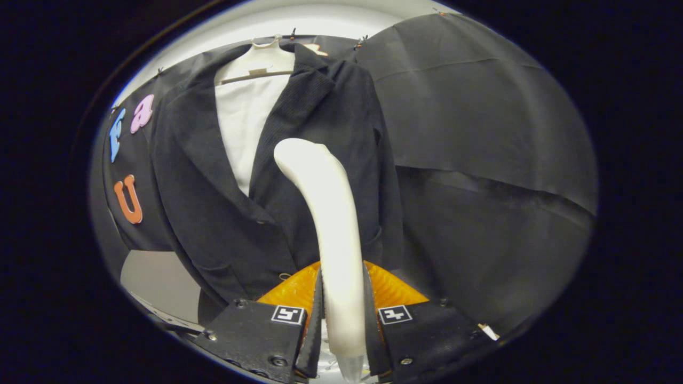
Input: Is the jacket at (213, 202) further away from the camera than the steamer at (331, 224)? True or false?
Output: True.
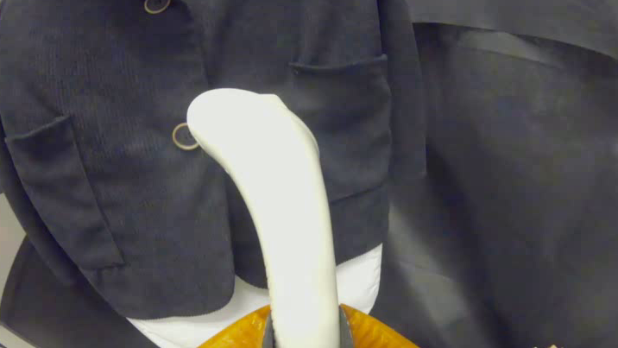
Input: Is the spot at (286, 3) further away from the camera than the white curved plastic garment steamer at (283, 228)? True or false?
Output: True.
